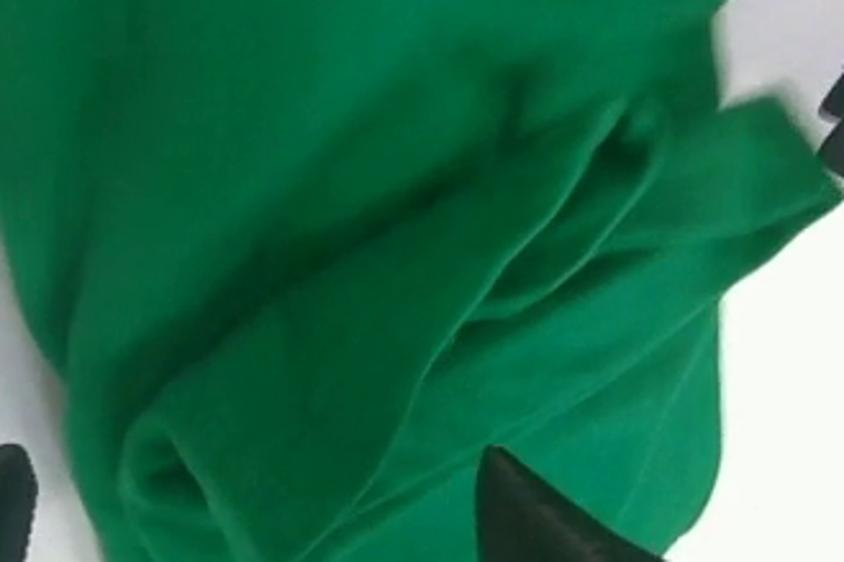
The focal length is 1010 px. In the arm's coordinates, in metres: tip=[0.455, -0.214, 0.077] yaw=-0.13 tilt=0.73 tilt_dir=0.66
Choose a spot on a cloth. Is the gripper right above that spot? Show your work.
Cloth: pixel (306, 26)
Where the gripper would land: (106, 346)
Offset right in the picture ≈ 0.041 m
Offset up in the picture ≈ 0.057 m
Picture right, in the arm's axes = (cos(yaw), sin(yaw)) = (cos(-0.13), sin(-0.13)) = (0.992, -0.130)
Picture up, in the arm's axes = (-sin(yaw), cos(yaw)) = (0.130, 0.992)
Move = offset right × picture right + offset up × picture up = 0.041 × (0.992, -0.130) + 0.057 × (0.130, 0.992) = (0.048, 0.051) m
New position = tip + move = (0.455, -0.214) + (0.048, 0.051) = (0.503, -0.163) m
Distance to move = √(0.048² + 0.051²) = 0.070 m
Lined up (within 0.02 m)? 0.070 ≥ 0.02, so no
